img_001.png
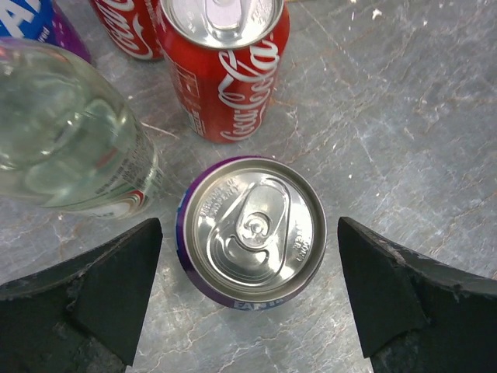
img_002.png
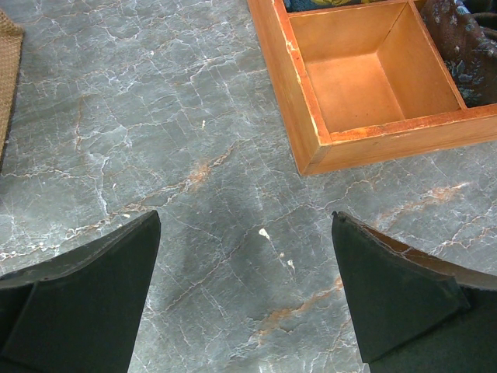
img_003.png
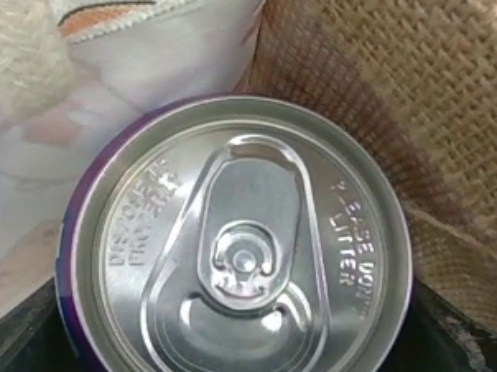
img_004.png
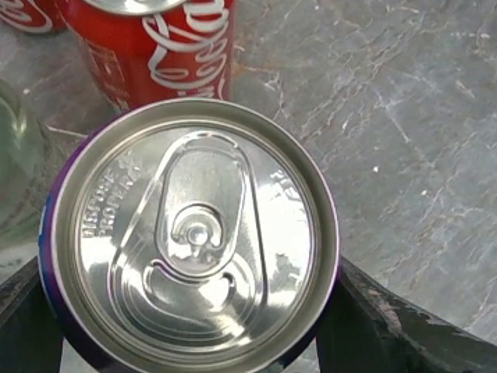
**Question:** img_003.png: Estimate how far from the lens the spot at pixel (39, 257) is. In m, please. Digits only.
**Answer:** 0.166

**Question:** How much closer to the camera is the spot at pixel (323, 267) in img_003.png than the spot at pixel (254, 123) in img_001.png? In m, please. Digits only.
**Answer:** 0.107

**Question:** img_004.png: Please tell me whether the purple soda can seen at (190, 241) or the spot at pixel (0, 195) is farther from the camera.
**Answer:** spot at pixel (0, 195)

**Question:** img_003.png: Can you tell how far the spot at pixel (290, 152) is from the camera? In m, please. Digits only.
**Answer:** 0.106

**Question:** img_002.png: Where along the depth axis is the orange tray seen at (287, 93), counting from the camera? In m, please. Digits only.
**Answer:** 0.193

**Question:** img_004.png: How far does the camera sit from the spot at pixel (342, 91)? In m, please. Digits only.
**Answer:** 0.286

